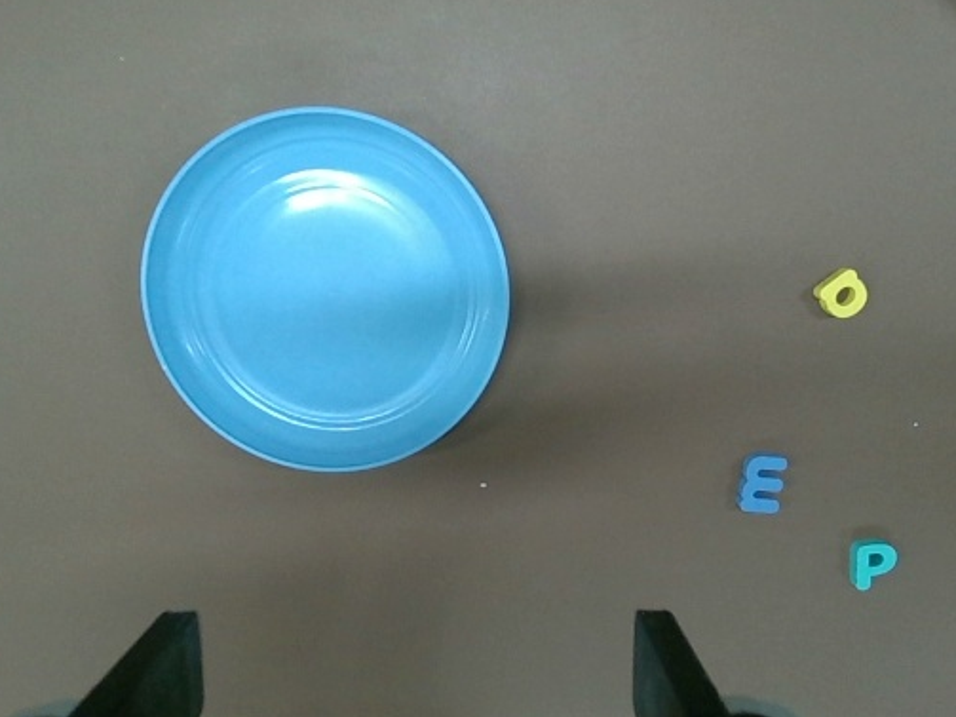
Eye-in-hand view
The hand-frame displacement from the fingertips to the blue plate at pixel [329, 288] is seven centimetres to the left, seven centimetres up and twenty-six centimetres forward.
